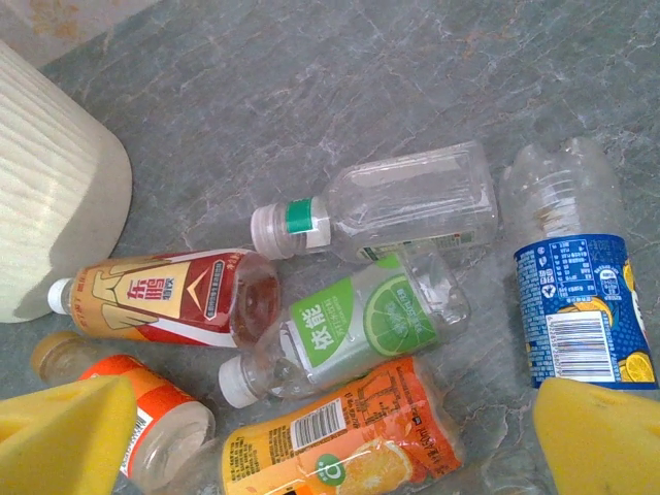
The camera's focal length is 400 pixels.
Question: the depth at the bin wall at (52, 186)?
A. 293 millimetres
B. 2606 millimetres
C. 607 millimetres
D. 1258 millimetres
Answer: A

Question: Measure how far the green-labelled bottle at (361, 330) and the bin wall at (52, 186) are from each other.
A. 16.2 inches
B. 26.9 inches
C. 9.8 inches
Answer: C

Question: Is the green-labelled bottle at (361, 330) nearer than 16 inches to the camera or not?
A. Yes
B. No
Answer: A

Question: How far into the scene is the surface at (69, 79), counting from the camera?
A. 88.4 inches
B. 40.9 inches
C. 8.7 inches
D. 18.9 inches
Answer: D

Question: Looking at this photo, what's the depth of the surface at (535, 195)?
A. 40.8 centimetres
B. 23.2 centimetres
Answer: B

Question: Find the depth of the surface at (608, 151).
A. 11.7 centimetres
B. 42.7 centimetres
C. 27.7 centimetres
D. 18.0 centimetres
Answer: C

